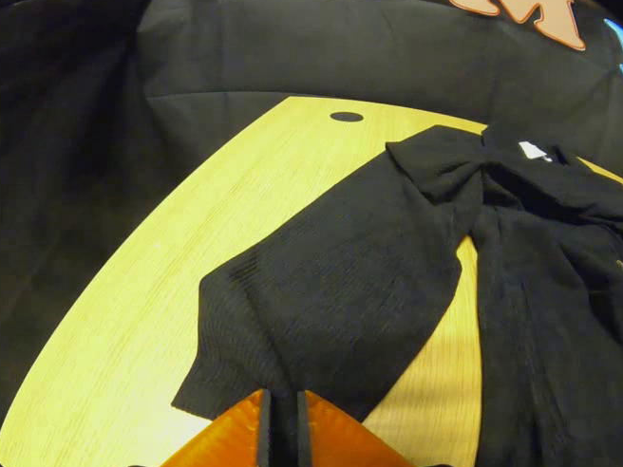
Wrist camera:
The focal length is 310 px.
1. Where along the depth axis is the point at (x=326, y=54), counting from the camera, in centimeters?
55.9 centimeters
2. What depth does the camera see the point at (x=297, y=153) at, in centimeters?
33.5 centimeters
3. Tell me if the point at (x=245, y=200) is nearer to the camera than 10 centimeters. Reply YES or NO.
NO
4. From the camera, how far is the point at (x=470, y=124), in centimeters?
49.1 centimeters
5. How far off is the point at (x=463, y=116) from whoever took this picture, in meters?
0.572 meters
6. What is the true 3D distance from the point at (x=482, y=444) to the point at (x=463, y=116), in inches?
27.0 inches
